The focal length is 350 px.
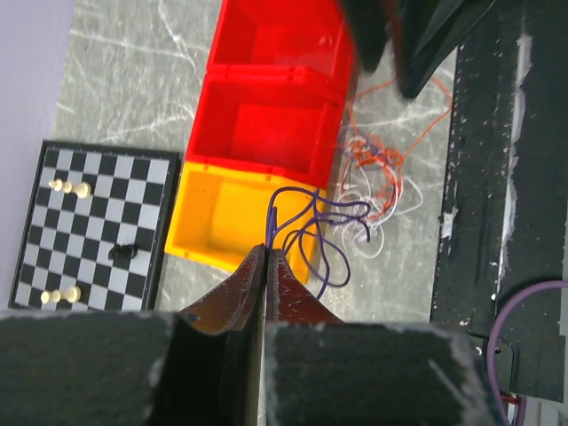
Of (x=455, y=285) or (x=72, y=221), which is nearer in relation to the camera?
(x=455, y=285)

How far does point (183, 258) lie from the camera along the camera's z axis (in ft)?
1.73

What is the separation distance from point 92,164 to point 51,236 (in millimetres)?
151

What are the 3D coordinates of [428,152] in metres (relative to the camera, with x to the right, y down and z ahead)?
(0.176, -0.076, 0.419)

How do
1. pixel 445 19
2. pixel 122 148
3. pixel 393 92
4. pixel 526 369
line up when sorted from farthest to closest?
pixel 122 148 → pixel 393 92 → pixel 526 369 → pixel 445 19

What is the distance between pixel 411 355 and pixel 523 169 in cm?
43.1

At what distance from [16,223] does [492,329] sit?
765 mm

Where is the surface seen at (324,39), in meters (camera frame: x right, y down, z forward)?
(0.058, -0.245, 0.481)

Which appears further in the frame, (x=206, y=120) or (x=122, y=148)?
(x=122, y=148)

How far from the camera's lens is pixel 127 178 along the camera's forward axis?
55.7 cm

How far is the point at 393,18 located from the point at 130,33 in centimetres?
58.2

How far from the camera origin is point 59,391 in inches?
1.18

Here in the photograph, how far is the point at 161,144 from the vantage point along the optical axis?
1.859ft

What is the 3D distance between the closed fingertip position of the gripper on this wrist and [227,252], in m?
0.36

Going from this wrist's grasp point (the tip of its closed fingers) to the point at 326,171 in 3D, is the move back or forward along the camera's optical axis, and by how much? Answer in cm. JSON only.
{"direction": "forward", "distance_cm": 28.0}

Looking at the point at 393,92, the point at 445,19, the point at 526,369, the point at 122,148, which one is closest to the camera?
the point at 445,19

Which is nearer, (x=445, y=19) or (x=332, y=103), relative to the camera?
(x=445, y=19)

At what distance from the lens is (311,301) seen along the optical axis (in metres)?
0.09

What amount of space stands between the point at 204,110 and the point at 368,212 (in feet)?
0.82

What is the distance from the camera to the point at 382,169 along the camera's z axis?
43.5 cm

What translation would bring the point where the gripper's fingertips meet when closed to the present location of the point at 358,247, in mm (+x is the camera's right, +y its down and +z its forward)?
(102, 22, 287)

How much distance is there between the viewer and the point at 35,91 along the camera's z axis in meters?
0.64

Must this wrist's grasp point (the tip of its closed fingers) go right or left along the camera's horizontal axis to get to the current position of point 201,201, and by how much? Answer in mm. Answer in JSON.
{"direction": "left", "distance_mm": 106}

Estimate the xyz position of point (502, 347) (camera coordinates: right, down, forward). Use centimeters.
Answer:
(23.2, 13.9, 36.2)

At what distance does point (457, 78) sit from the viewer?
0.41 m

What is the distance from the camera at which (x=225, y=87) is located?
1.519 feet

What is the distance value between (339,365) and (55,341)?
0.088 feet
